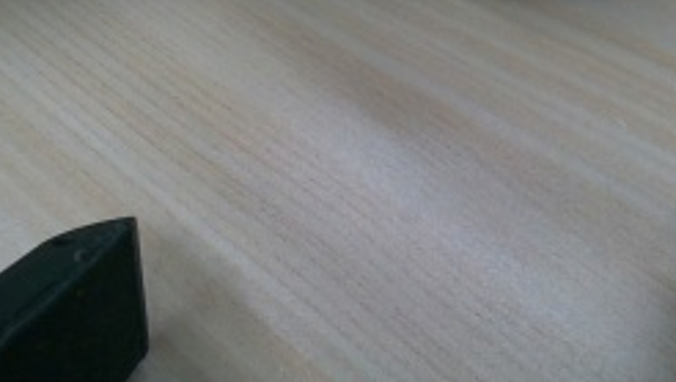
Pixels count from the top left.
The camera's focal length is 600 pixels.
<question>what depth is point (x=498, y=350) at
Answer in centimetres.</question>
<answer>9.9cm</answer>
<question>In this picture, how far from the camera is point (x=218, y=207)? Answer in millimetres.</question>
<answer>114mm</answer>
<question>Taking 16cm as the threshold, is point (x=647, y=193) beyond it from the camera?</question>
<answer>no</answer>
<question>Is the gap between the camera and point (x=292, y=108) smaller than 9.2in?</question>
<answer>yes</answer>
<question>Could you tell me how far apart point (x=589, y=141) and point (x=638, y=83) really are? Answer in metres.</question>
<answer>0.019m</answer>
